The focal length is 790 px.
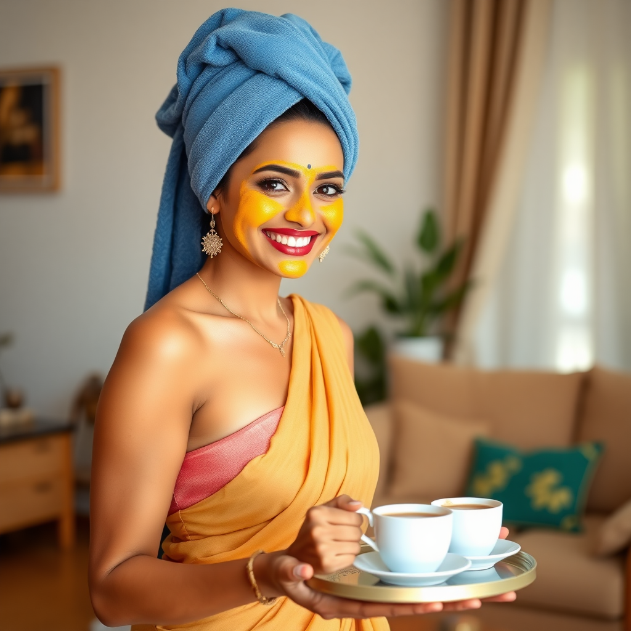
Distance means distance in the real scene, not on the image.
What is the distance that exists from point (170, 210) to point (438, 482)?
2.14 m

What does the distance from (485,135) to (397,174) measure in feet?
1.55

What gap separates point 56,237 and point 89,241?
0.68ft

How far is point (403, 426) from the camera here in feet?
10.6

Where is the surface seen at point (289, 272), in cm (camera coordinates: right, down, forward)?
(-4, -6, 117)

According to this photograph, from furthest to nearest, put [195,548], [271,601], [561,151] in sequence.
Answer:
[561,151]
[195,548]
[271,601]

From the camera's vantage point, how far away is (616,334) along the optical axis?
141 inches

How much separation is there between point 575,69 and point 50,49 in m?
2.41

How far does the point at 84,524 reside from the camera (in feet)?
14.7

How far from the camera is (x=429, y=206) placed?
3.96 meters

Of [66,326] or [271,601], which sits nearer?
[271,601]

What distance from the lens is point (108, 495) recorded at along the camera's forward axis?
3.31 feet

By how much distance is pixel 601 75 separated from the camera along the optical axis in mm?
3543

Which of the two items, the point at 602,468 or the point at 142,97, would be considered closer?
the point at 142,97

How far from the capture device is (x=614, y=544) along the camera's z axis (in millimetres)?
2527

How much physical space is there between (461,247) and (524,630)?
1.78m

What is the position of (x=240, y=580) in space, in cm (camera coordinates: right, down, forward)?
(-9, 31, 92)

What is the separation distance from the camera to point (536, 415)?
3172 millimetres

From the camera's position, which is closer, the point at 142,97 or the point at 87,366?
the point at 142,97

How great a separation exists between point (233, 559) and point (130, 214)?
309 cm

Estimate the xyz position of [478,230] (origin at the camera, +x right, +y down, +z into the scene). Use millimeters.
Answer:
(780, -409, 3787)

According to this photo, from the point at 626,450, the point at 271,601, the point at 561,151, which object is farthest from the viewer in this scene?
the point at 561,151

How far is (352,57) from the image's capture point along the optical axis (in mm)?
3453
